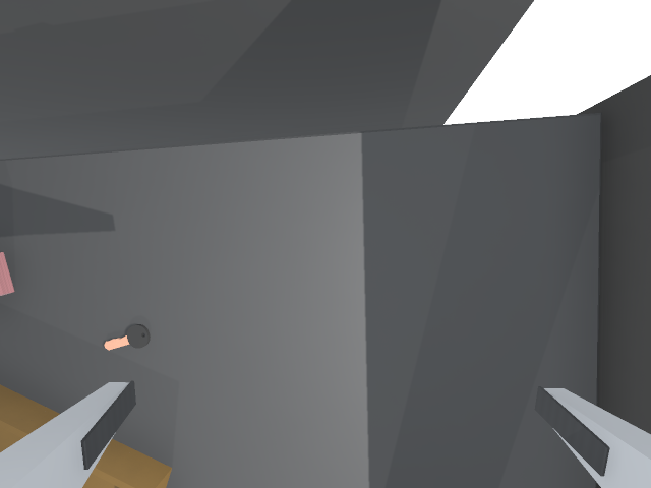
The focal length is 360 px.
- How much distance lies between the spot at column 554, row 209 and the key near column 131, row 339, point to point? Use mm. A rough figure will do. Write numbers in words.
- Three hundred sixty-seven millimetres
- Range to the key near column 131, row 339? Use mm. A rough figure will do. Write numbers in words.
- Three hundred twenty-two millimetres
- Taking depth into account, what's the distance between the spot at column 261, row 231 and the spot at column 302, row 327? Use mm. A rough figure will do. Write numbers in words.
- Eighty-nine millimetres
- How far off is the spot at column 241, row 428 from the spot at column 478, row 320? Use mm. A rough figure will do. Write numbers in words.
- Two hundred twenty-two millimetres
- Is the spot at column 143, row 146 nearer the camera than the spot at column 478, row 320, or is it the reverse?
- The spot at column 478, row 320
